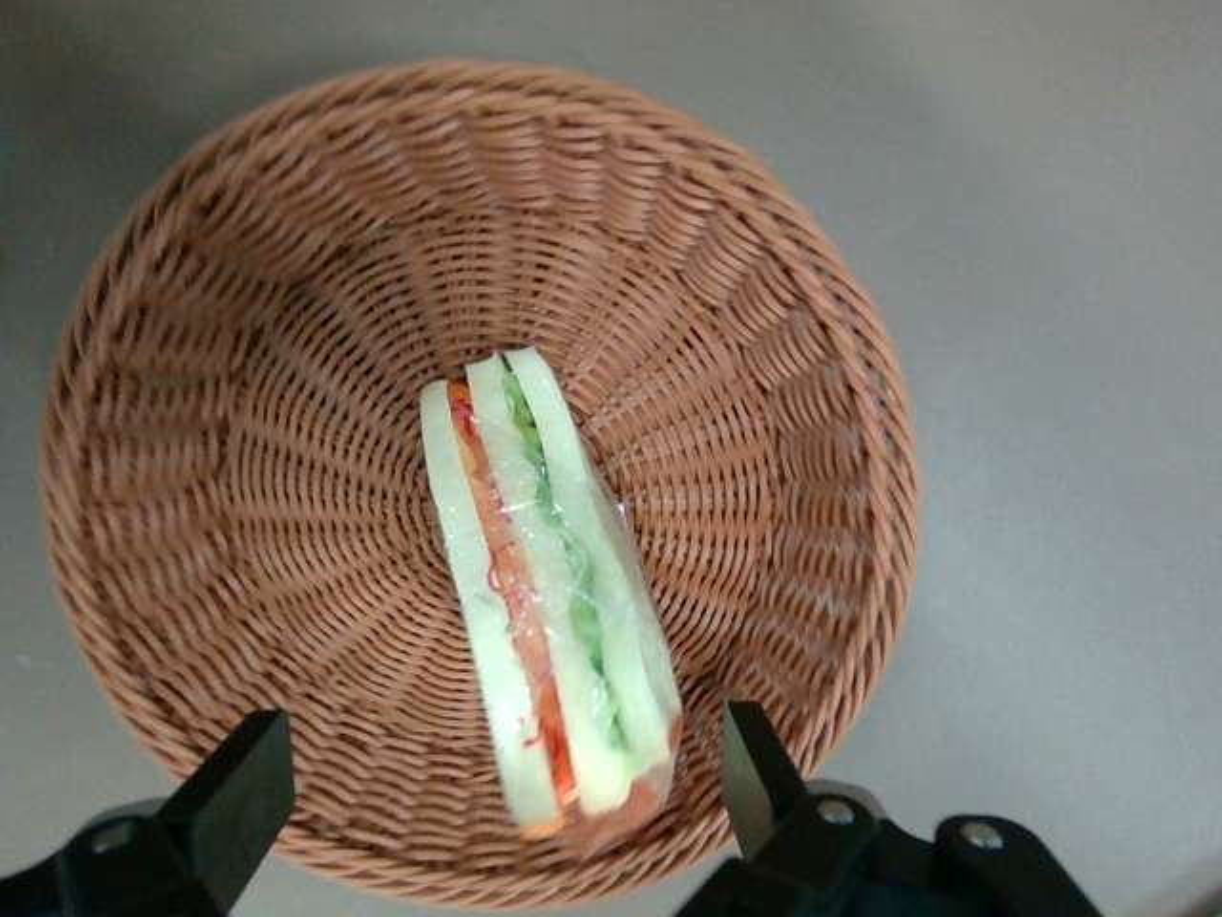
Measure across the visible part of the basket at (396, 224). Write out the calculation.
Physical size ≈ 28.8 cm
Edges: (44, 485), (917, 485)
Size in pixels = 917 - 44 = 873 px
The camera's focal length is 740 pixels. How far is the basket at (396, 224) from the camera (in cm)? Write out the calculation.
Distance from the camera = focal length · physical size / size in pixels = 740 · 28.8 / 873 = 24.4 cm
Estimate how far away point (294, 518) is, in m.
0.288
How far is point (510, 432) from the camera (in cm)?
23.9
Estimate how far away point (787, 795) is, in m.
0.114
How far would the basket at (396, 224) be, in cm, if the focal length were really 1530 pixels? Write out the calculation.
Distance from the camera = focal length · physical size / size in pixels = 1530 · 28.8 / 873 = 50.5 cm
